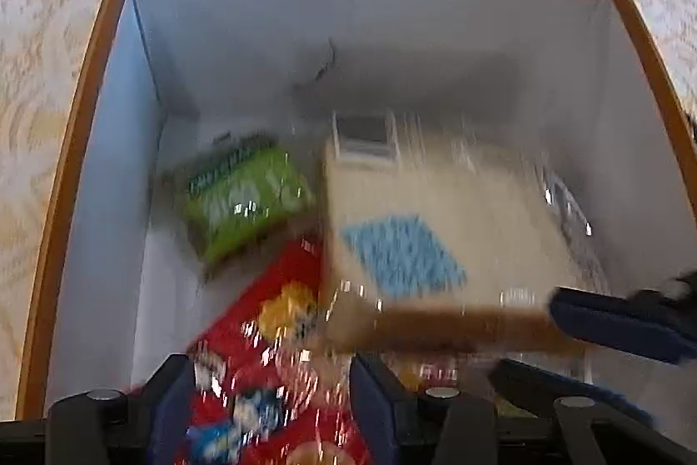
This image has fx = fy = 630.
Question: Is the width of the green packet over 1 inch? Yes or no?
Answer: Yes.

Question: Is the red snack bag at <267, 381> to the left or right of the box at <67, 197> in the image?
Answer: Right.

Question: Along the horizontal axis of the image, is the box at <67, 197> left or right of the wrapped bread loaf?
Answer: Left.

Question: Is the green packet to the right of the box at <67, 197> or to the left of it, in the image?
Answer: Right.

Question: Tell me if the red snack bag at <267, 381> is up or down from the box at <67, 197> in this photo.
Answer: Down.

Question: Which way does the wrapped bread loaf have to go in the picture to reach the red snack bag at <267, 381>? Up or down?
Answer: Down.

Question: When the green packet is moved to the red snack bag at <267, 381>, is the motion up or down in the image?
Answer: Down.

